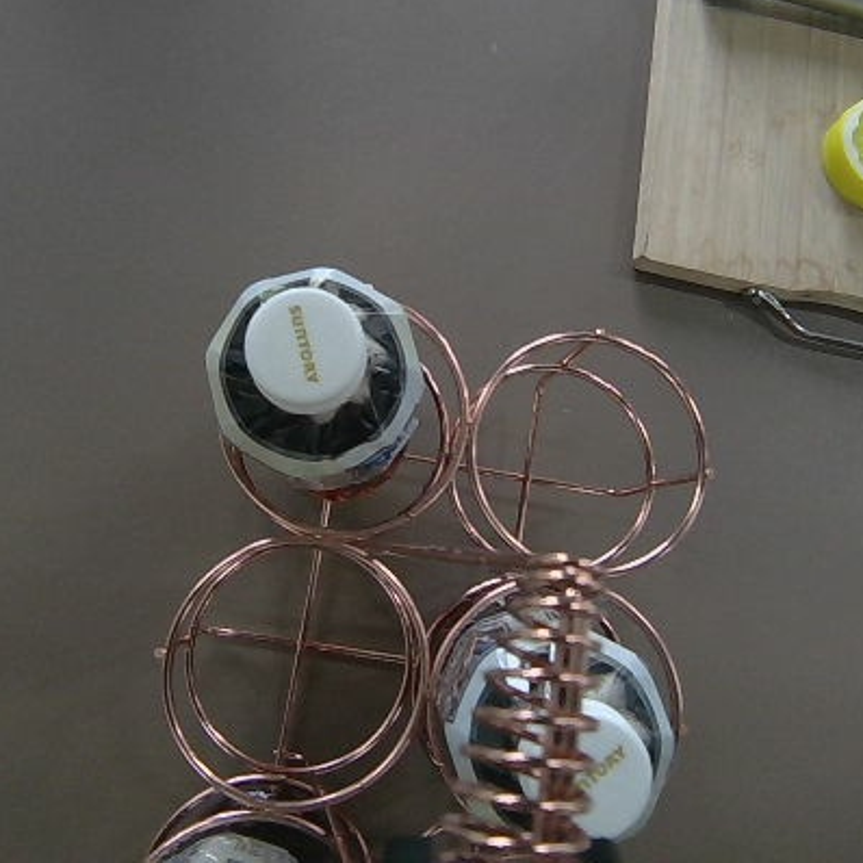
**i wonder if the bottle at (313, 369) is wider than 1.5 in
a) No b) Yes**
b

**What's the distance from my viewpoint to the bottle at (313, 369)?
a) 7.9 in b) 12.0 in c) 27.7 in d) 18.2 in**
b

